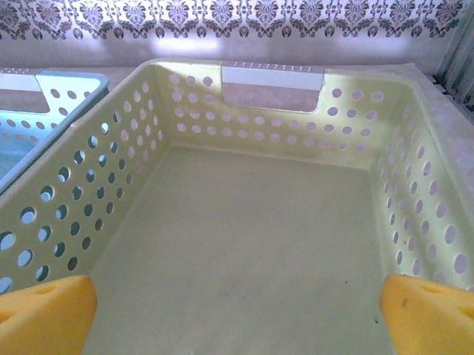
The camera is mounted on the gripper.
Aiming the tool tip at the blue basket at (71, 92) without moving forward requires 0.133m left and 0.035m up.
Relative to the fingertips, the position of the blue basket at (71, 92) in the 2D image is higher.
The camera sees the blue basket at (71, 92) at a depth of 0.231m.
